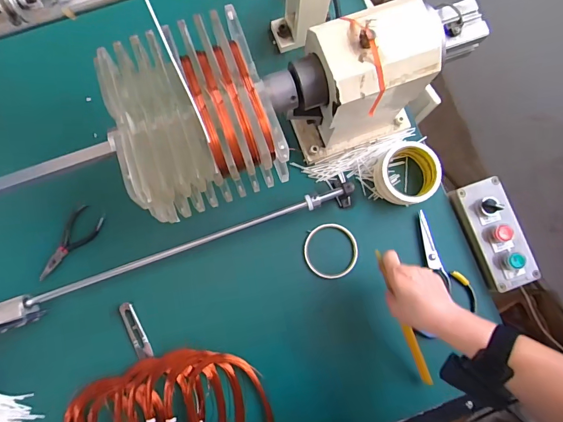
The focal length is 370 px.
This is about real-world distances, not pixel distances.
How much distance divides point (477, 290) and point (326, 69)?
43.7 centimetres

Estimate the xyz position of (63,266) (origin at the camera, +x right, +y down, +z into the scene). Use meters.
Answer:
(-0.350, 0.089, 0.593)

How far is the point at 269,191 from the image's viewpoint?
24.46 inches

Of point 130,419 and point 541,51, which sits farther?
point 541,51

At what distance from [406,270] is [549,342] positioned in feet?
3.860

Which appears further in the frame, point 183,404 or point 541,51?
point 541,51

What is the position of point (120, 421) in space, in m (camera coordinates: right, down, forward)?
(-0.238, 0.311, 0.546)

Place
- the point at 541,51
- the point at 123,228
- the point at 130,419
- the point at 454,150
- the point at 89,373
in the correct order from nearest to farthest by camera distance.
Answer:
1. the point at 130,419
2. the point at 123,228
3. the point at 89,373
4. the point at 541,51
5. the point at 454,150

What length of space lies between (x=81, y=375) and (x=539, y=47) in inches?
64.01

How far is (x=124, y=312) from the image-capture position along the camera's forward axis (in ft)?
1.883

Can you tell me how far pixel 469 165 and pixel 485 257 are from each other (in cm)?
94.5

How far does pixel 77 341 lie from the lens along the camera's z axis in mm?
705

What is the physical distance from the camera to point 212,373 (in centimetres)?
57.1

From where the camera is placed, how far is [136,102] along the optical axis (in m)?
0.408

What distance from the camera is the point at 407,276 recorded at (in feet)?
1.557

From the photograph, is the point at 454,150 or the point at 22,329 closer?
the point at 22,329

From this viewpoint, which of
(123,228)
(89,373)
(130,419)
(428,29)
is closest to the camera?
(428,29)

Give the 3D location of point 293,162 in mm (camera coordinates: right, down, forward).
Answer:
(21, -82, 623)

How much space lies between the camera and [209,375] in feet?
1.870

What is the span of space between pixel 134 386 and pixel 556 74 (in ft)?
4.740

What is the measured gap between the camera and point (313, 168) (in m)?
0.615

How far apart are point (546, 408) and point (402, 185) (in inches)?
13.84

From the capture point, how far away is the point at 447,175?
152.8 centimetres
